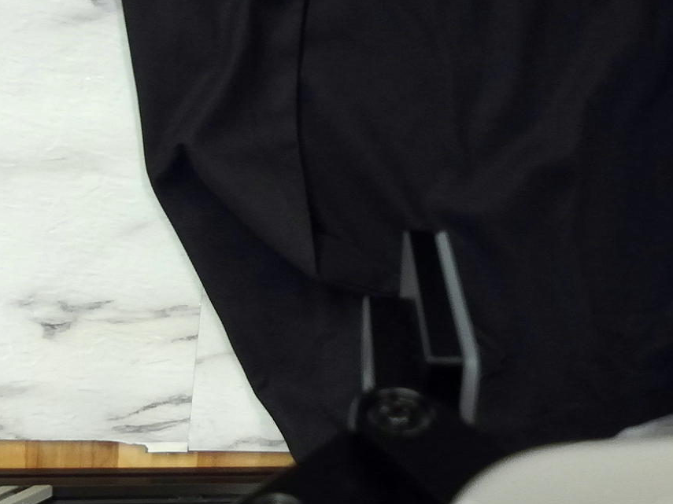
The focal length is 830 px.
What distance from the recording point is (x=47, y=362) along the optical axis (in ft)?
1.475

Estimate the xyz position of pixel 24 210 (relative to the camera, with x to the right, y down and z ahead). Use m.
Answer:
(-0.161, -0.022, 0.427)

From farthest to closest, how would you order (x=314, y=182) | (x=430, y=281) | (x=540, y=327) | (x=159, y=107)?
(x=540, y=327)
(x=314, y=182)
(x=159, y=107)
(x=430, y=281)

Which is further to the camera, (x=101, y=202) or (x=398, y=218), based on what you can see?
(x=398, y=218)

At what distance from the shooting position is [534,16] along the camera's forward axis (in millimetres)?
461

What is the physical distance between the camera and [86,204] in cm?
43.3

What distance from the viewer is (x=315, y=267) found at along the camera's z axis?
18.21 inches

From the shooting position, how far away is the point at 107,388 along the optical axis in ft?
1.511

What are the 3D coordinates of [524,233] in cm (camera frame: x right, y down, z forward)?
(11.1, -1.1, 49.1)

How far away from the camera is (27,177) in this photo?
0.423 meters

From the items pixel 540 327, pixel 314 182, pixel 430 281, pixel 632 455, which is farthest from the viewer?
pixel 540 327

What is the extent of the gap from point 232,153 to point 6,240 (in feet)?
0.411

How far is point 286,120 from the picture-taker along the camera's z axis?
1.452ft

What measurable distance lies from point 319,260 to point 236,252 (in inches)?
1.86

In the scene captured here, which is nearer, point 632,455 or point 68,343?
point 632,455

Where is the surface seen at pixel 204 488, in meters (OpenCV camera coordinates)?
(-0.077, 0.139, 0.485)

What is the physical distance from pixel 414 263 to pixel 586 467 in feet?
0.198

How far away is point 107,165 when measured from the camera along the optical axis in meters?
0.430

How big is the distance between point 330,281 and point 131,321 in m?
0.113

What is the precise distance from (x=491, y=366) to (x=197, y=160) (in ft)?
0.715

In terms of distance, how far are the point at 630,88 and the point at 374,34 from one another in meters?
0.157

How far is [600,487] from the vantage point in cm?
7.6

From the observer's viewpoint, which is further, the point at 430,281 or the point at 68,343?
the point at 68,343
